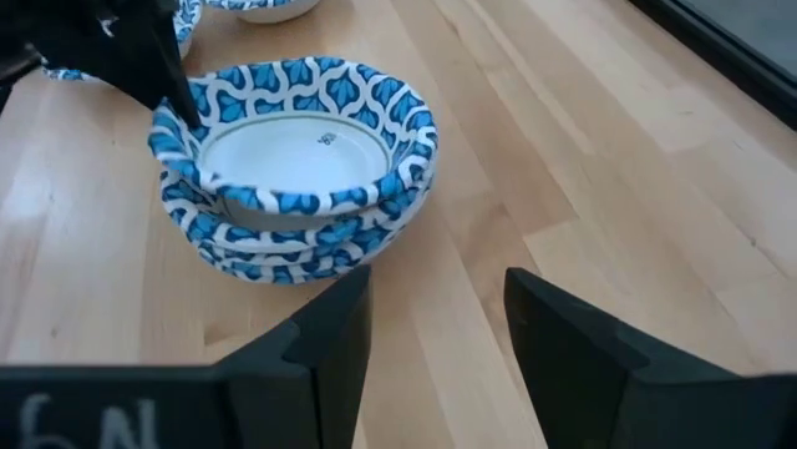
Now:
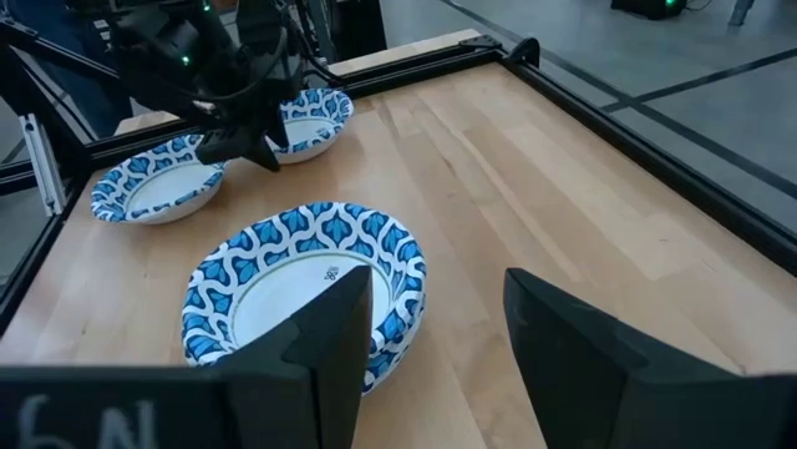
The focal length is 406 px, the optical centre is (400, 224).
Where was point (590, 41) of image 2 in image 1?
out of view
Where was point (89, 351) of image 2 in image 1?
[59, 219]
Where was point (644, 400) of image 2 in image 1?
on the gripper
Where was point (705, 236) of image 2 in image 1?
[732, 109]
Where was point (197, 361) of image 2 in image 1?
[174, 218]
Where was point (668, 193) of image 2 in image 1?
[697, 63]
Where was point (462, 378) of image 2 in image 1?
[462, 248]
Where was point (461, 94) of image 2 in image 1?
out of view
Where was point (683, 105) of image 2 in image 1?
out of view
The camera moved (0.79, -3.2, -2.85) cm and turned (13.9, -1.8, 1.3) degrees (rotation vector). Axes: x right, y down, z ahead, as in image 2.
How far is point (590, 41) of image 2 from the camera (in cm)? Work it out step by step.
In image 1: out of view, so can't triangulate
Depth by eye ≈ 278.9 cm
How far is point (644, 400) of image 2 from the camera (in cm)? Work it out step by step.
In image 1: it moves with the camera, so can't triangulate
Depth by eye ≈ 5.5 cm
